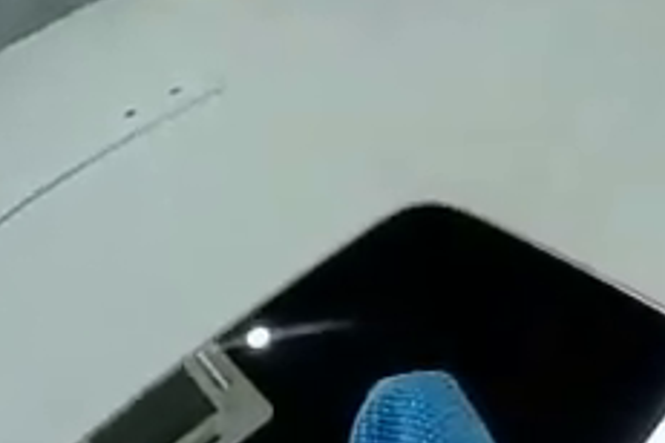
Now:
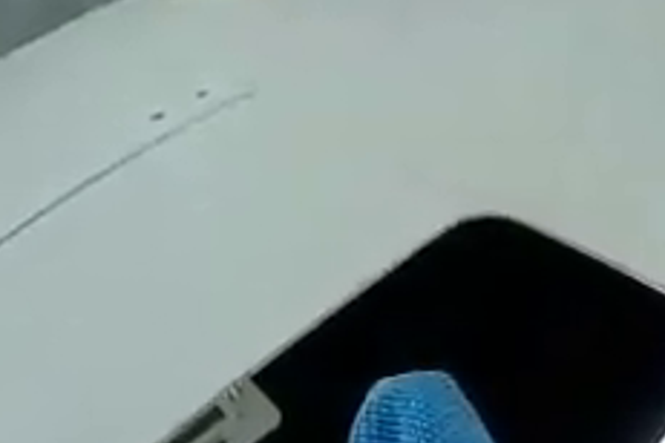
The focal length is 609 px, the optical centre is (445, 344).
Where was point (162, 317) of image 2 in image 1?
[124, 307]
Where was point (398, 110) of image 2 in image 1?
[363, 104]
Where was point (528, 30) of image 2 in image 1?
[499, 24]
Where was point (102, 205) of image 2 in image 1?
[75, 200]
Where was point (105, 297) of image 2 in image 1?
[73, 289]
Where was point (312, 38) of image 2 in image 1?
[287, 35]
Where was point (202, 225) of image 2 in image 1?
[168, 219]
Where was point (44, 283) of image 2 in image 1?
[18, 276]
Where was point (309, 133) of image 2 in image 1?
[275, 128]
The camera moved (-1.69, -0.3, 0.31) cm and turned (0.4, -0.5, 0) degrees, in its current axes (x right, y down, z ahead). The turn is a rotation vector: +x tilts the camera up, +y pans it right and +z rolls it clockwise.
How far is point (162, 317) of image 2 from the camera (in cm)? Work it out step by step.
Match in image 1: (124, 307)
Lens distortion: too large to triangulate
Depth by eye ≈ 21.3 cm
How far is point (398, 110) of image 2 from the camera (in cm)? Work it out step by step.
Match in image 1: (363, 104)
Lens distortion: too large to triangulate
Depth by eye ≈ 31.0 cm
